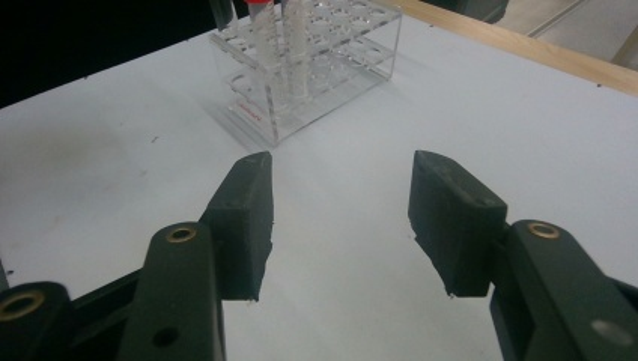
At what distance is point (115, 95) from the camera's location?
13.37 inches

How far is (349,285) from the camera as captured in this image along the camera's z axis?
8.03 inches

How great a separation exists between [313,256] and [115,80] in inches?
12.08

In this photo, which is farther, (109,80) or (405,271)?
(109,80)

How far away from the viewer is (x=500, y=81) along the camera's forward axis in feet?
1.12

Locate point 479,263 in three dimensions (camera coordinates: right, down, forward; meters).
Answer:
(0.039, 0.020, 0.079)

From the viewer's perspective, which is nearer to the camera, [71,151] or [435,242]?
[435,242]

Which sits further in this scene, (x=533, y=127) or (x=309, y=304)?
(x=533, y=127)

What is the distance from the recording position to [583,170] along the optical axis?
0.853 feet

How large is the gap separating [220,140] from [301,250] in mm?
133

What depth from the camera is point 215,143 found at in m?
0.29

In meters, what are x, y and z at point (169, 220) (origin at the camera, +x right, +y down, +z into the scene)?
(-0.109, 0.029, 0.238)

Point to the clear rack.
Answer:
(330,68)

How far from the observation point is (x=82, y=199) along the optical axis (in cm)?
25.2

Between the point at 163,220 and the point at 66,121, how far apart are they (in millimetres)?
174

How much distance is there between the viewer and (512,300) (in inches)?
2.73

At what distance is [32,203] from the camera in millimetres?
251

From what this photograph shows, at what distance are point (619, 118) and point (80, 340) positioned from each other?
1.342 feet
